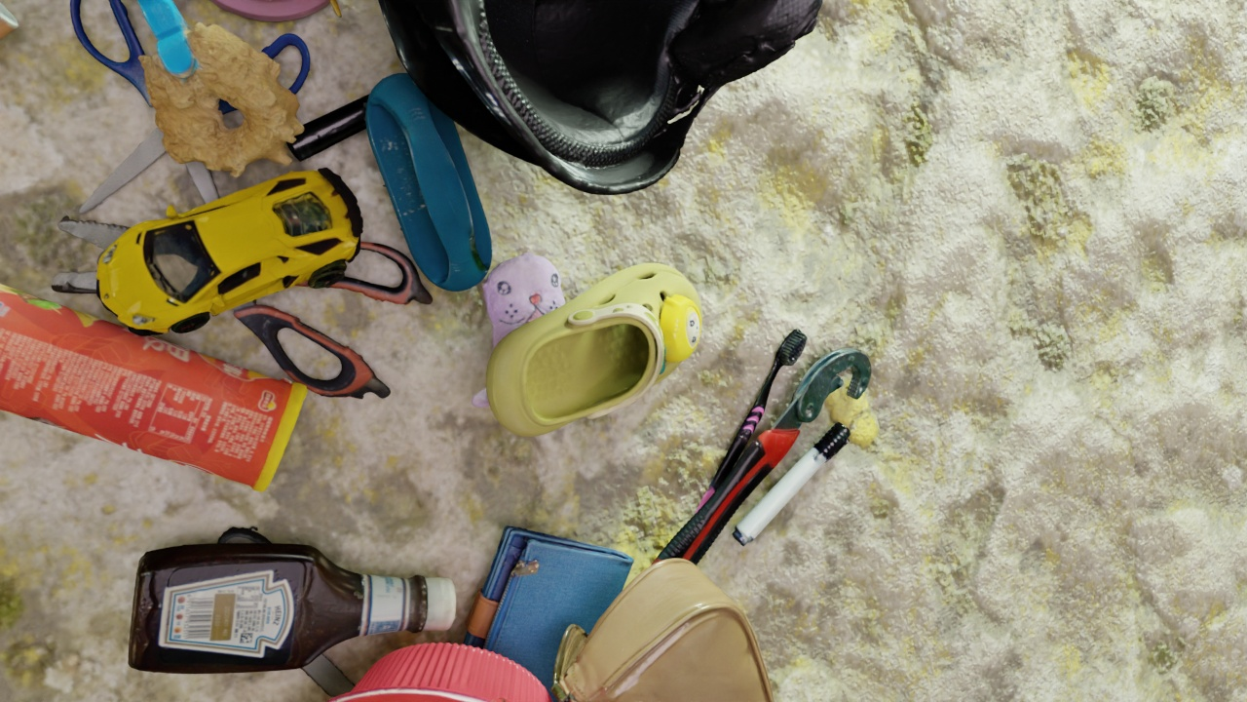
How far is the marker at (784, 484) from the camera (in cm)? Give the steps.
Edge pixels: (845, 427), (737, 541)
Real span across the view ≈ 12.8 cm
Apparent span = √((845 - 737)² + (541 - 427)²) = 157 px
Focal length ≈ 890 px
Depth = focal length × real span / apparent span = 890 × 12.8 / 157 = 72.6 cm
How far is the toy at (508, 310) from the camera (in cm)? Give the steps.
Edge pixels: (560, 281), (472, 401)
Real span across the view ≈ 10.4 cm
Apparent span = √((560 - 472)² + (401 - 281)²) = 149 px
Depth = focal length × real span / apparent span = 890 × 10.4 / 149 = 62.1 cm
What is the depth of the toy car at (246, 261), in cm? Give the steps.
Edge pixels: (100, 298), (357, 205)
Real span across the view ≈ 16.5 cm
Apparent span = √((357 - 100)² + (298 - 205)²) = 273 px
Depth = focal length × real span / apparent span = 890 × 16.5 / 273 = 53.8 cm
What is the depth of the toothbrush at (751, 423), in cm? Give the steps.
Edge pixels: (802, 331), (698, 507)
Real span across the view ≈ 16.2 cm
Apparent span = √((802 - 698)² + (507 - 331)²) = 204 px
Depth = focal length × real span / apparent span = 890 × 16.2 / 204 = 70.7 cm
